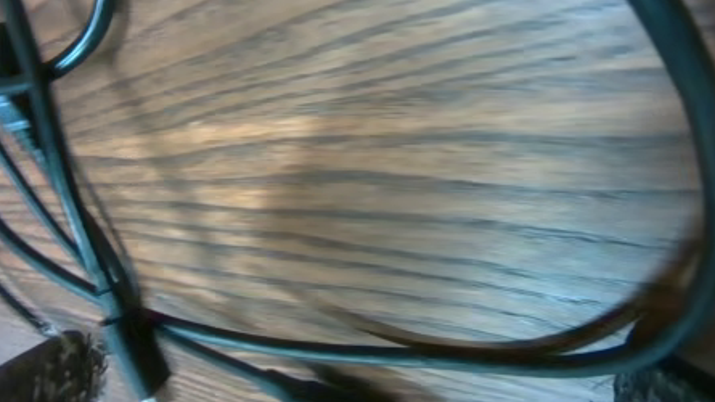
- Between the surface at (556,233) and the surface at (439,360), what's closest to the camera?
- the surface at (556,233)
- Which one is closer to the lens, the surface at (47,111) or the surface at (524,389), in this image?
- the surface at (524,389)
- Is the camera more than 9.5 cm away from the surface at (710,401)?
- no
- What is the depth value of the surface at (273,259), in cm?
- 13.8 cm
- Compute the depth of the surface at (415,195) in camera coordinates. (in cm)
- 10.6 cm
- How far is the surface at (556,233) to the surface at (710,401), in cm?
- 3.3 cm
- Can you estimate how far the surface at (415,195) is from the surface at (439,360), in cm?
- 4.2 cm
